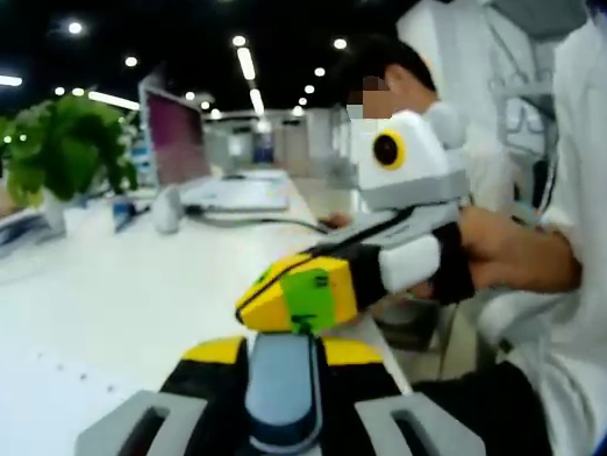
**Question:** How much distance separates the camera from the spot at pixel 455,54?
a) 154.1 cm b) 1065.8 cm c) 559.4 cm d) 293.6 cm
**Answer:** a

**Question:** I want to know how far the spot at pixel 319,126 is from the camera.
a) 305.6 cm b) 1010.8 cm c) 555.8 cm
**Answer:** c

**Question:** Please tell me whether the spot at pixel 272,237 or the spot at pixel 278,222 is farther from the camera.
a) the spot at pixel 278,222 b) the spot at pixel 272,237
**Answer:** a

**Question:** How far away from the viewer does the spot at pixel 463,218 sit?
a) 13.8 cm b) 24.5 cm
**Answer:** a

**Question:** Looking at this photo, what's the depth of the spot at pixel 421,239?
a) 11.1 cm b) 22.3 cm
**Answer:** a

